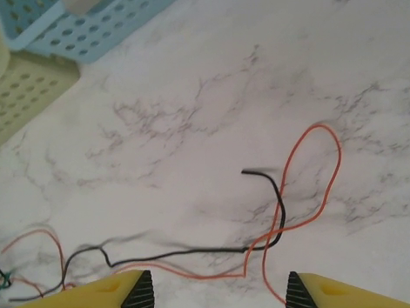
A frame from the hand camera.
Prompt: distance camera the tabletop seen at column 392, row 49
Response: 223 mm

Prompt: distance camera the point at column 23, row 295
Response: 375 mm

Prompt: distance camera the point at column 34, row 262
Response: 369 mm

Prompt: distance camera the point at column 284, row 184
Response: 252 mm

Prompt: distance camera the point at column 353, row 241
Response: 229 mm

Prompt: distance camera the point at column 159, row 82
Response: 305 mm

